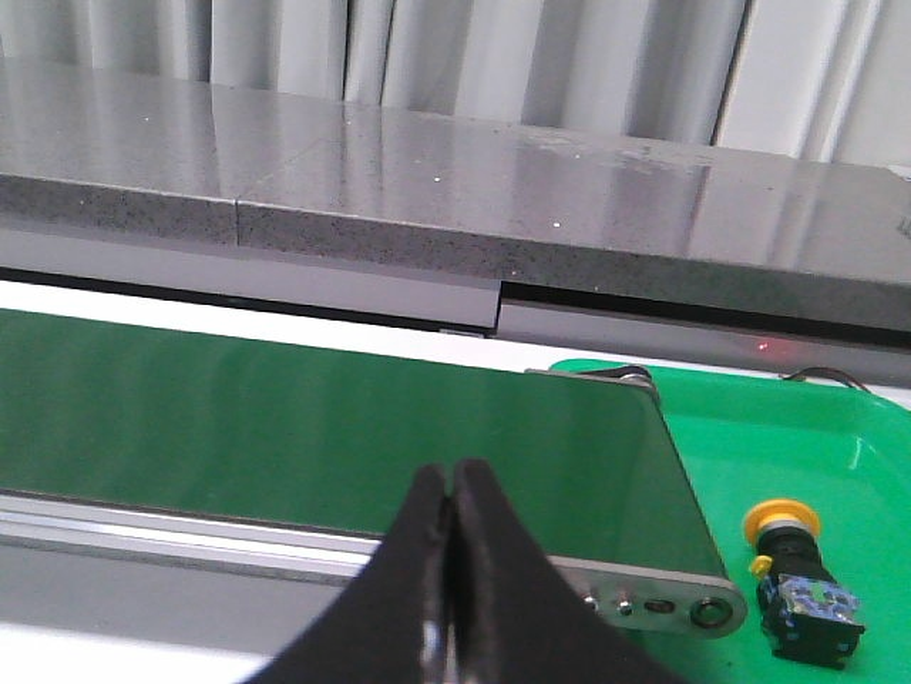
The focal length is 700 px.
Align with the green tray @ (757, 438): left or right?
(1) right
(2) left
1
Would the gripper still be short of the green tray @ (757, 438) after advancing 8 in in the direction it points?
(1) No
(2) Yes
2
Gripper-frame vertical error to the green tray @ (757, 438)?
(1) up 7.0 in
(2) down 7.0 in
2
